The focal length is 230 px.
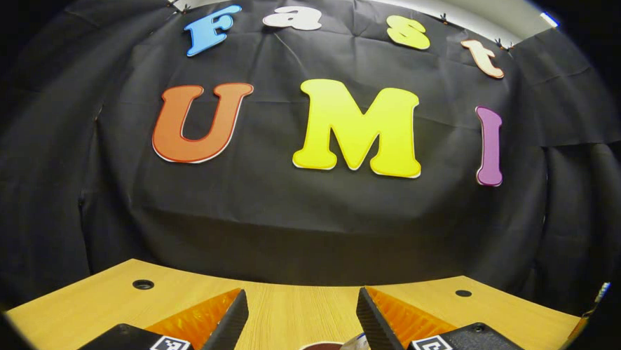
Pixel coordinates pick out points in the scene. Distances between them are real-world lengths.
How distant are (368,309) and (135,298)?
18.34 inches

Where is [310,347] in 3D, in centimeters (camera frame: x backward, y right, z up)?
(-17.5, 0.0, -21.1)

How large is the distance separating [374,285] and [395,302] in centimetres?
50.8

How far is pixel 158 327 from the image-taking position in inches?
2.59

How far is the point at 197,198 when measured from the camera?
0.500 metres

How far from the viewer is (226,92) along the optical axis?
565 millimetres

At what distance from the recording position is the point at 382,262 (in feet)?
1.736

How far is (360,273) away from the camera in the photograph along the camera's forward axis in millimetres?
525

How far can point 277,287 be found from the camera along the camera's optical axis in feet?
1.587

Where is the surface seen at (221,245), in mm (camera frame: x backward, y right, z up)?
(-498, -223, -192)

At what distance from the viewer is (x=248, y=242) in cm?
50.3

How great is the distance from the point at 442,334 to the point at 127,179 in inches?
27.61

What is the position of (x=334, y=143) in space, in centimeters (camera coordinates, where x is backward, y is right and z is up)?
(-53.8, 5.8, 8.8)

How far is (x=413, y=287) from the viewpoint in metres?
0.518

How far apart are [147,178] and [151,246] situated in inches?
8.44

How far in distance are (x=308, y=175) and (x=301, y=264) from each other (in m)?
0.248

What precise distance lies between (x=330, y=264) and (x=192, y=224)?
36.9 centimetres

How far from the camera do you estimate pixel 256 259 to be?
50.6cm
